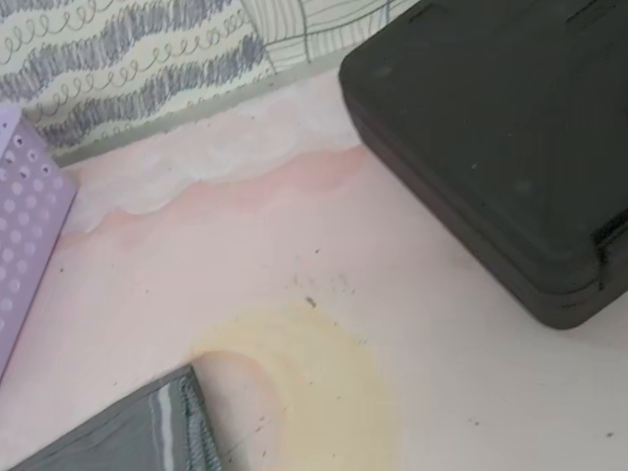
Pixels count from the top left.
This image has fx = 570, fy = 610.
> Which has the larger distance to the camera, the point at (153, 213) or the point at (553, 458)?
The point at (153, 213)
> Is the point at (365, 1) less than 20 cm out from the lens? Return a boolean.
False
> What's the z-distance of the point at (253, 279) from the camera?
37 cm
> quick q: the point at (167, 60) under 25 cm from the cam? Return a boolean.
False
